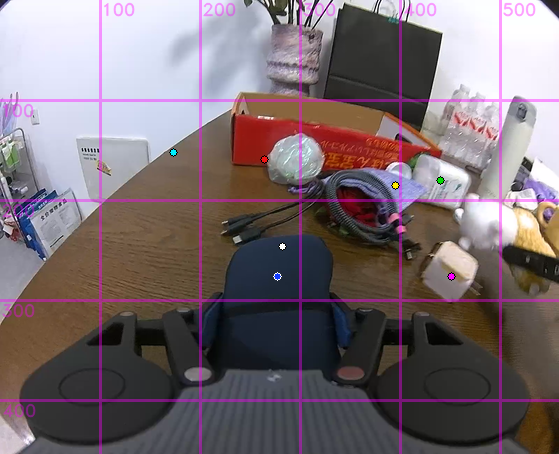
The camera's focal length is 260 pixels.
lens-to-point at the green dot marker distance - 30.1 centimetres
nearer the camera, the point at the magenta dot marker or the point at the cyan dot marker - the point at the magenta dot marker
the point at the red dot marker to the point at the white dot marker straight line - 23.5 centimetres
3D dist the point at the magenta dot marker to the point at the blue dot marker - 16.0 centimetres
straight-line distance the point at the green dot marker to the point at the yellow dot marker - 8.8 centimetres
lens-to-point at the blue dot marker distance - 12.5 centimetres
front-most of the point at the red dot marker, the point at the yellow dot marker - the point at the yellow dot marker
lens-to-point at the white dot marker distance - 13.5 centimetres
